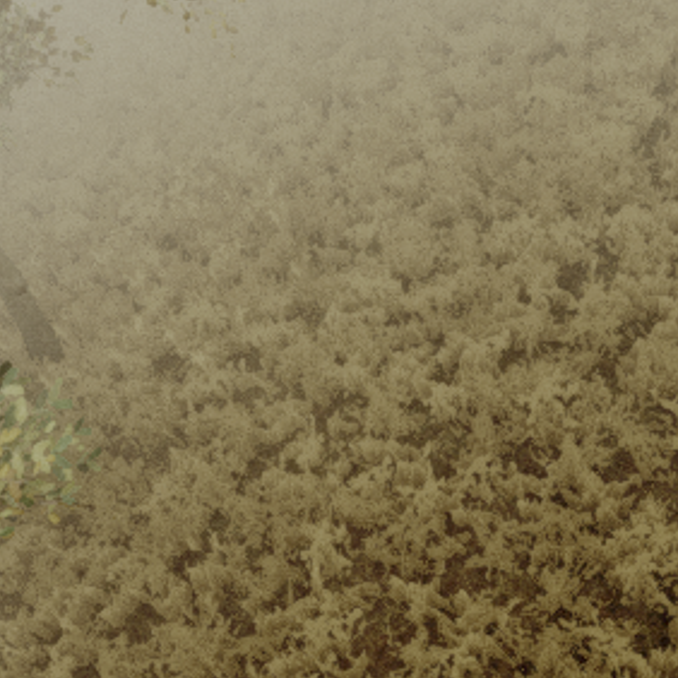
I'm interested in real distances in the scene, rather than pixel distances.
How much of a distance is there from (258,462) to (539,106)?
6.26 m

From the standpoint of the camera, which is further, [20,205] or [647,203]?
[20,205]

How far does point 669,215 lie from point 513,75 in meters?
3.61

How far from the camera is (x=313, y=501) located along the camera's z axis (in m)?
7.66

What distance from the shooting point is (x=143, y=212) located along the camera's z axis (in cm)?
1111

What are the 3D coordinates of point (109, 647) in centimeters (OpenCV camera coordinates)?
(-208, 276, 671)

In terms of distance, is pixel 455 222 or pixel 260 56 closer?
pixel 455 222

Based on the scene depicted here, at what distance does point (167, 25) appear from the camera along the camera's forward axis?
655 inches

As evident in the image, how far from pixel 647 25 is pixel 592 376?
6.20 metres

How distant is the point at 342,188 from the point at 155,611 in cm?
641

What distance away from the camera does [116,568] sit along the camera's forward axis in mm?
7403

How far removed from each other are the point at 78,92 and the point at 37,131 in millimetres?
1213

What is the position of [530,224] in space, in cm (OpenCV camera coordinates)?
(212, -131, 910)

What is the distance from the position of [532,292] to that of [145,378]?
15.1 ft

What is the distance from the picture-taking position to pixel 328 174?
1102 cm

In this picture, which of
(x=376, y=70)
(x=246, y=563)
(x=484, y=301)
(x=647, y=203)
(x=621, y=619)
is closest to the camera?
(x=621, y=619)

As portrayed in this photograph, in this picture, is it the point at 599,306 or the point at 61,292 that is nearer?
the point at 599,306

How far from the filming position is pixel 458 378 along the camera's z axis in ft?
26.8

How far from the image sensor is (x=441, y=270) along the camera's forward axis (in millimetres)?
9595

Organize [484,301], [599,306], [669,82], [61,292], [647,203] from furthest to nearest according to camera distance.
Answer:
1. [669,82]
2. [61,292]
3. [647,203]
4. [484,301]
5. [599,306]

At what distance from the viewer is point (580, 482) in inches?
280

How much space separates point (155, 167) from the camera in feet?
39.8

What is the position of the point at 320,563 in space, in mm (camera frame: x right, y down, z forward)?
(-210, 2122, 7327)
